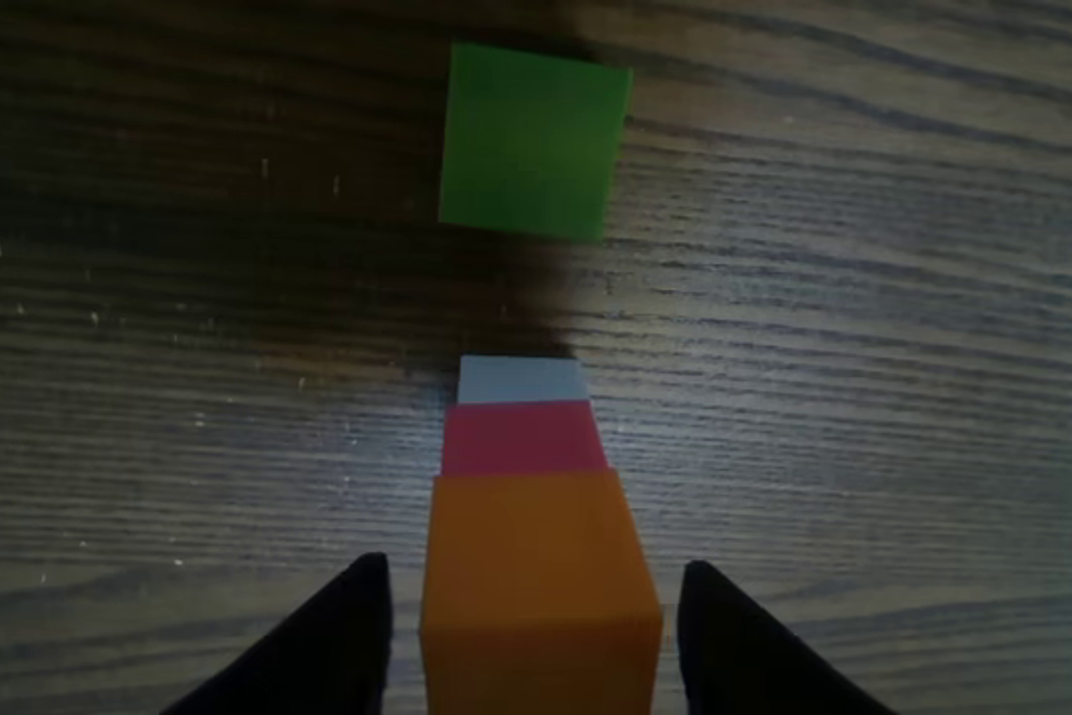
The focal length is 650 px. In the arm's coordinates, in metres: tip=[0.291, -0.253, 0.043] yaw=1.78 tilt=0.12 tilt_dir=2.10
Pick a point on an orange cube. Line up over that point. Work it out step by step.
Orange cube: at (540, 594)
Going straight down, the gripper lands at: (507, 418)
Error right in the image: about -0.001 m
Error up in the image: about 0.019 m (measured parallel to the ground, though from here the point appears below the landing spot)
Image right, in the arm's axes = (cos(yaw), sin(yaw)) = (cos(1.78), sin(1.78)) = (-0.208, 0.978)
Image up, in the arm's axes = (-sin(yaw), cos(yaw)) = (-0.978, -0.208)
Move = error right * image right + error up * image up = -0.001 * (-0.208, 0.978) + 0.019 * (-0.978, -0.208) = (-0.018, -0.005) m
New position = tip + move = (0.291, -0.253) + (-0.018, -0.005) = (0.273, -0.258) m
Length of the move = sqrt((-0.018)^2 + (-0.005)^2) = 0.019 m
Already lined up (within 0.02 m)? 0.019 < 0.02, so yes
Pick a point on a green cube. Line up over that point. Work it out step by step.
Green cube: at (535, 142)
Going straight down, the gripper lands at: (507, 418)
Error right in the image: about 0.001 m
Error up in the image: about 0.062 m
Image right, in the arm's axes = (cos(yaw), sin(yaw)) = (cos(1.78), sin(1.78)) = (-0.208, 0.978)
Image up, in the arm's axes = (-sin(yaw), cos(yaw)) = (-0.978, -0.208)
Move = error right * image right + error up * image up = 0.001 * (-0.208, 0.978) + 0.062 * (-0.978, -0.208) = (-0.061, -0.012) m
New position = tip + move = (0.291, -0.253) + (-0.061, -0.012) = (0.230, -0.265) m
Length of the move = sqrt((-0.061)^2 + (-0.012)^2) = 0.062 m
Already lined up (within 0.02 m)? 0.062 >= 0.02, so no
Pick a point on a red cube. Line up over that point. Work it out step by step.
Red cube: at (523, 437)
Going straight down, the gripper lands at: (507, 418)
Error right in the image: about 0.000 m
Error up in the image: about 0.018 m (measured parallel to the ground, though from here the point appears below the landing spot)
Image right, in the arm's axes = (cos(yaw), sin(yaw)) = (cos(1.78), sin(1.78)) = (-0.208, 0.978)
Image up, in the arm's axes = (-sin(yaw), cos(yaw)) = (-0.978, -0.208)
Move = error right * image right + error up * image up = 0.000 * (-0.208, 0.978) + 0.018 * (-0.978, -0.208) = (-0.018, -0.004) m
New position = tip + move = (0.291, -0.253) + (-0.018, -0.004) = (0.273, -0.257) m
Length of the move = sqrt((-0.018)^2 + (-0.004)^2) = 0.018 m
Already lined up (within 0.02 m)? 0.018 < 0.02, so yes
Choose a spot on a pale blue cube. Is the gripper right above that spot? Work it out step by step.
Pale blue cube: at (523, 382)
Going straight down, the gripper lands at: (507, 418)
Error right in the image: about 0.002 m
Error up in the image: about 0.015 m
Image right, in the arm's axes = (cos(yaw), sin(yaw)) = (cos(1.78), sin(1.78)) = (-0.208, 0.978)
Image up, in the arm's axes = (-sin(yaw), cos(yaw)) = (-0.978, -0.208)
Move = error right * image right + error up * image up = 0.002 * (-0.208, 0.978) + 0.015 * (-0.978, -0.208) = (-0.015, -0.001) m
New position = tip + move = (0.291, -0.253) + (-0.015, -0.001) = (0.276, -0.254) m
Length of the move = sqrt((-0.015)^2 + (-0.001)^2) = 0.015 m
Lined up (within 0.02 m)? 0.015 < 0.02, so yes
